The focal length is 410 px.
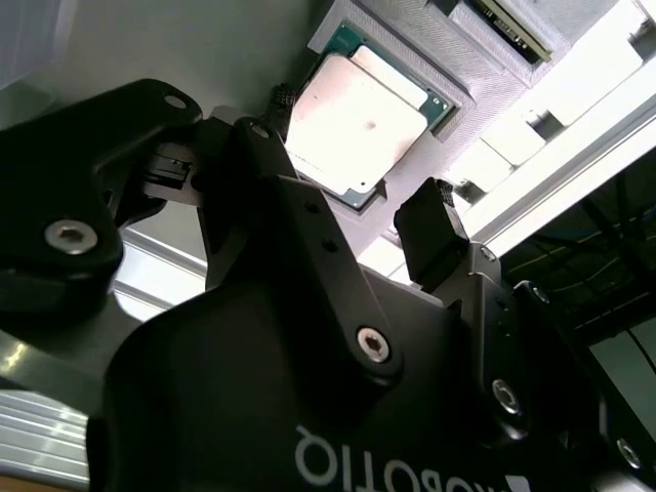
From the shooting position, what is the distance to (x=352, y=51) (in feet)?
0.433

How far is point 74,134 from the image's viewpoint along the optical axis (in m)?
0.078

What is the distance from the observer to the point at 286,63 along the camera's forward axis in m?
0.142

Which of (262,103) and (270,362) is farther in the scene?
(262,103)

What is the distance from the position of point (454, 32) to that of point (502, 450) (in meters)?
0.123

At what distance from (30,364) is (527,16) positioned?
0.448 ft

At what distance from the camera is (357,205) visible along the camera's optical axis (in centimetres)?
17.3

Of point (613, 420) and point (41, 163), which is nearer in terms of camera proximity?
point (41, 163)

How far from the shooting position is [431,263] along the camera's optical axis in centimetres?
13.8

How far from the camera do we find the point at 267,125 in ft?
0.389

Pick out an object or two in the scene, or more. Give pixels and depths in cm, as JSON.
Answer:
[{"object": "cpu", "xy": [358, 109], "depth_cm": 14.6}]

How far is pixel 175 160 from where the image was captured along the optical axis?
105 millimetres

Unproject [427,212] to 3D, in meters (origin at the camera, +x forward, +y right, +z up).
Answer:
(0.150, 0.038, 0.012)

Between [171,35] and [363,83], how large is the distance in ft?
0.216

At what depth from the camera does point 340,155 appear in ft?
0.516

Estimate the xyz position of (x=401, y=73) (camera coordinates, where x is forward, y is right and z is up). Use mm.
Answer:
(137, 26, 58)

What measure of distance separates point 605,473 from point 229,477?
0.079 metres

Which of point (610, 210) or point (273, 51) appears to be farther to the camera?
point (610, 210)
